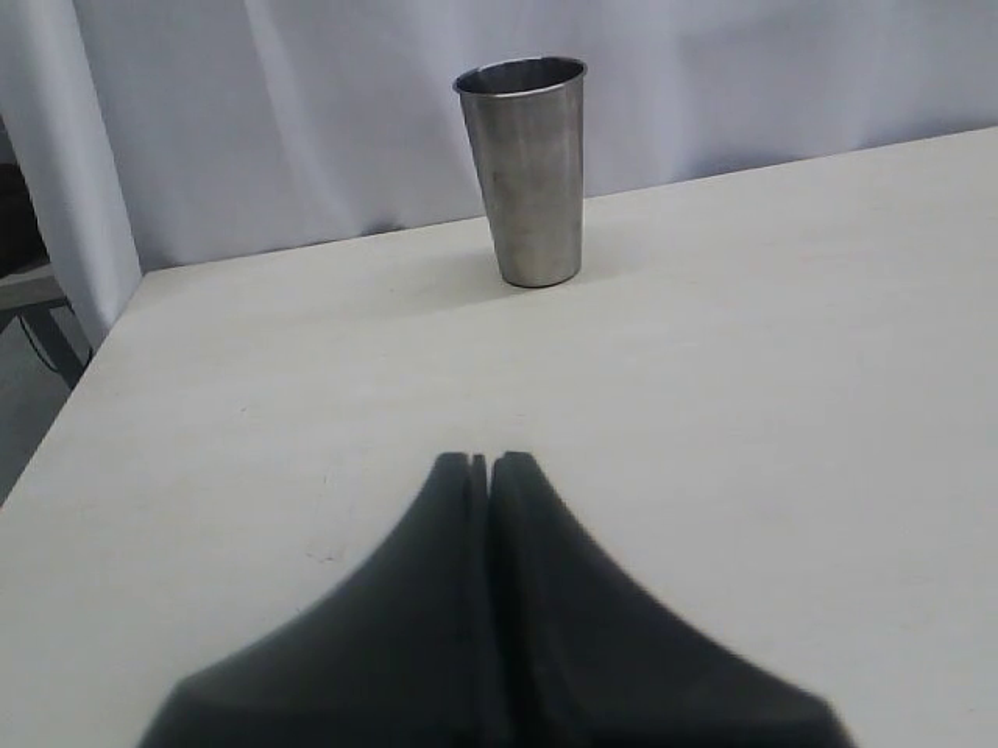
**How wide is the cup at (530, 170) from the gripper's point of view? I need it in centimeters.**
7.3 cm

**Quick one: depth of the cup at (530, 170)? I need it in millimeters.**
505 mm

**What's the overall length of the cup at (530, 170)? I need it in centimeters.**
16.2 cm

